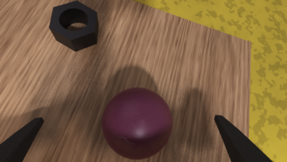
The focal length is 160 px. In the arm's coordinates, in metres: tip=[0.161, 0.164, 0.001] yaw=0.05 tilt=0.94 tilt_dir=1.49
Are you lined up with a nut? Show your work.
Nut: pixel (72, 17)
Going straight down, the gripper lands at: (126, 120)
Offset right in the image ≈ -0.048 m
Offset up in the image ≈ 0.082 m
Image right, in the arm's axes = (cos(yaw), sin(yaw)) = (cos(0.05), sin(0.05)) = (0.999, 0.050)
Image up, in the arm's axes = (-sin(yaw), cos(yaw)) = (-0.050, 0.999)
Move = offset right · image right + offset up · image up = -0.048 · (0.999, 0.050) + 0.082 · (-0.050, 0.999) = (-0.052, 0.080) m
Target = tip + move = (0.161, 0.164) + (-0.052, 0.080) = (0.109, 0.244) m
Distance to move = √((-0.052)² + 0.080²) = 0.095 m
Lined up (within 0.02 m)? 0.095 ≥ 0.02, so no
